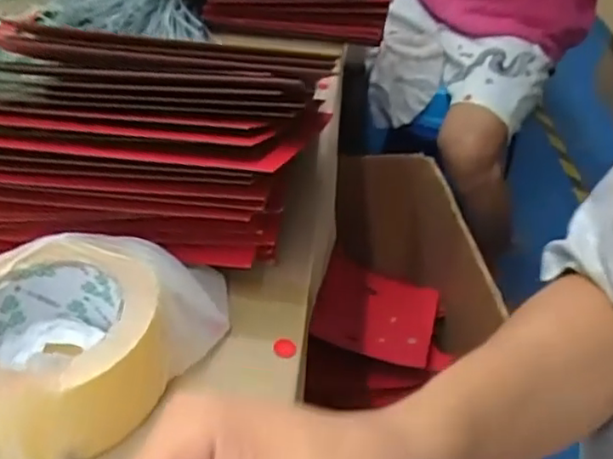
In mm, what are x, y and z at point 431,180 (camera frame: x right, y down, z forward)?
(228, -89, 1147)

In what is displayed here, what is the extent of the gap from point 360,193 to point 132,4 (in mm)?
574

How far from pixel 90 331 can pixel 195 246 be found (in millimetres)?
81

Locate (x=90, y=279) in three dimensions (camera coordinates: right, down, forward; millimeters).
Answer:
(-125, 29, 364)

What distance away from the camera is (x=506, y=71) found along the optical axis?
1.161 m

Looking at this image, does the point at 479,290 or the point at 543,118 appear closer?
the point at 479,290

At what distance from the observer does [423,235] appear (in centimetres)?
124.6

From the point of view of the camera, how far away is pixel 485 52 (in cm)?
120.2

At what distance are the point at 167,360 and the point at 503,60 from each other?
40.12 inches

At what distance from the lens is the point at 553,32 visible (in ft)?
4.052

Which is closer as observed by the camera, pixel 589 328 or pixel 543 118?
pixel 589 328

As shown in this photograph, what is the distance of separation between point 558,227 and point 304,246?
6.232ft

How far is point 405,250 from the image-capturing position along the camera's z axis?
4.138ft

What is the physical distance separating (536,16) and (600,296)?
1.008 m

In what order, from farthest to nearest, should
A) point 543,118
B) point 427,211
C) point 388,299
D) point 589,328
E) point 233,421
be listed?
point 543,118, point 427,211, point 388,299, point 589,328, point 233,421

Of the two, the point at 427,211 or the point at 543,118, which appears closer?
the point at 427,211

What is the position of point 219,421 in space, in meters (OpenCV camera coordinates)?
(-0.026, 0.057, 0.191)

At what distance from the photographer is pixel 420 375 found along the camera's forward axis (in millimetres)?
918

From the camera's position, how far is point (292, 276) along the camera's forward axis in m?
0.431

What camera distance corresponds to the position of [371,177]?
3.687ft

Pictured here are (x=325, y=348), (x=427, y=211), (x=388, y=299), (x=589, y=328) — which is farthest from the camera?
(x=427, y=211)

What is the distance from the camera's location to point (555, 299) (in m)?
0.342

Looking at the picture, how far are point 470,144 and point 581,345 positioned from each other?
828mm
